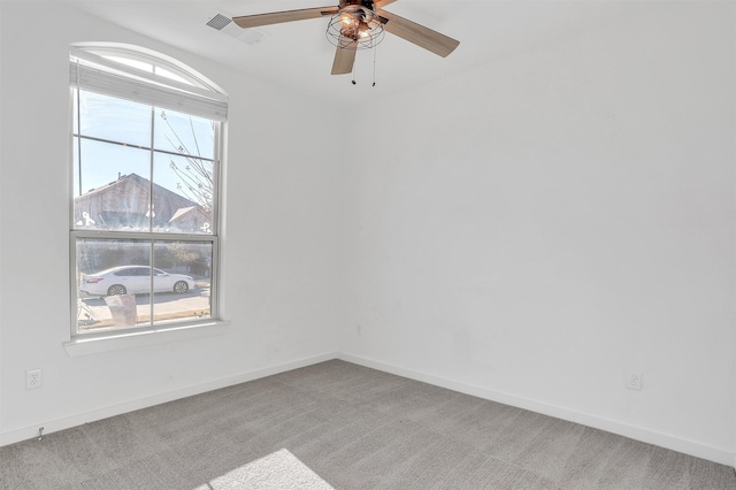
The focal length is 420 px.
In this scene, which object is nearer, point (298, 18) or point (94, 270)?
point (298, 18)

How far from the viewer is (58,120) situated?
8.69ft

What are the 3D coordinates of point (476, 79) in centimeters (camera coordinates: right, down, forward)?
(90, -137, 347)

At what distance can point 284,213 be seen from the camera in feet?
13.1

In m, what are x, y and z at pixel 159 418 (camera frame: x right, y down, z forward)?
(-1.45, 1.20, 2.90)

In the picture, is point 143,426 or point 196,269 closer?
point 143,426

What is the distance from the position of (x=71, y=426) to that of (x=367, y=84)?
11.4 ft

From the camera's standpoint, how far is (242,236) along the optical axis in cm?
367

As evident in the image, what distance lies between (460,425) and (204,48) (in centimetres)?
334

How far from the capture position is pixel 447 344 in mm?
3662

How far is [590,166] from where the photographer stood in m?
2.89

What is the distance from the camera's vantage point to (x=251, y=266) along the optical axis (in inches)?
148

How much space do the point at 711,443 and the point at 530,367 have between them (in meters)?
1.09

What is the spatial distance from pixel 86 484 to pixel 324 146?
3328mm

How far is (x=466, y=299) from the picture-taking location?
11.6 ft

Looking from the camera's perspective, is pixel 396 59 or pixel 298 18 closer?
pixel 298 18

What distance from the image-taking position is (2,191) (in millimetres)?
2443

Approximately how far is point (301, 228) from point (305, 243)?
158 millimetres

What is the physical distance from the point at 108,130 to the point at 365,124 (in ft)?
7.60

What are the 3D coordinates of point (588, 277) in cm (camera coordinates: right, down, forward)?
(153, 23, 290)

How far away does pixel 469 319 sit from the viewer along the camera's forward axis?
3.52 metres

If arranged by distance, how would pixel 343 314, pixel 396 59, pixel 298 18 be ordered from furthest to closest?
pixel 343 314
pixel 396 59
pixel 298 18

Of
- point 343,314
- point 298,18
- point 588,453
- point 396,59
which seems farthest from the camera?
point 343,314
